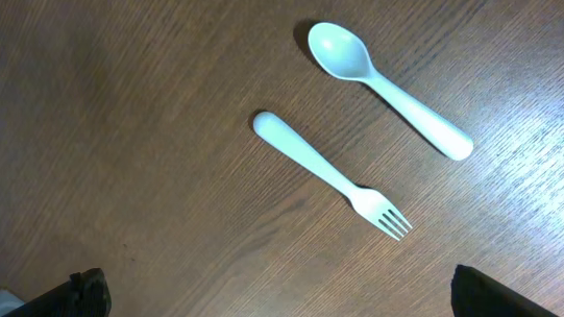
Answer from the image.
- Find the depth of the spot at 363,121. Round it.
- 28 cm
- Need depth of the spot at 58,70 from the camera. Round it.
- 29 cm
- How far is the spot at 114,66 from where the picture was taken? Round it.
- 28 cm
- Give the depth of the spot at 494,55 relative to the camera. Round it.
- 26 cm
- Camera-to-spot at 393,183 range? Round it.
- 29 cm
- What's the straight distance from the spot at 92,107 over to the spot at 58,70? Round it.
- 4 cm
